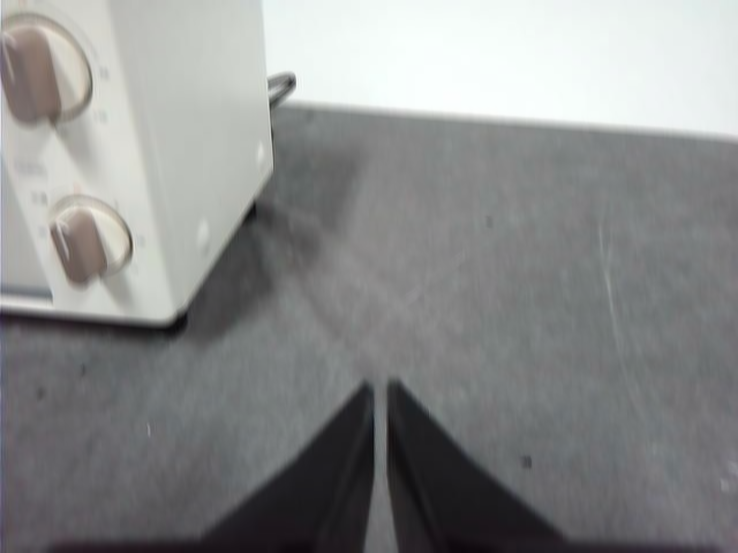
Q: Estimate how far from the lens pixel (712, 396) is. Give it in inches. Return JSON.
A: {"result_in": 11.3}
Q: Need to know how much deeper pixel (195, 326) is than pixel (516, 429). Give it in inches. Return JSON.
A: {"result_in": 1.9}
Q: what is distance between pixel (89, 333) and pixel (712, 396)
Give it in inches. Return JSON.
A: {"result_in": 13.8}
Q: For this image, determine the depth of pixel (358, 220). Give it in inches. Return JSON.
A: {"result_in": 17.0}
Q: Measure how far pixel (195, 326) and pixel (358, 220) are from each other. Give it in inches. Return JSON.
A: {"result_in": 6.7}
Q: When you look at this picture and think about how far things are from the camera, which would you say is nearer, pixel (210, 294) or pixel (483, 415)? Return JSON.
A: {"result": "pixel (483, 415)"}
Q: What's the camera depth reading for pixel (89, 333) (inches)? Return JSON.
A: {"result_in": 11.8}
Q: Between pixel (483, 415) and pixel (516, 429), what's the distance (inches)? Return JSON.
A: {"result_in": 0.7}
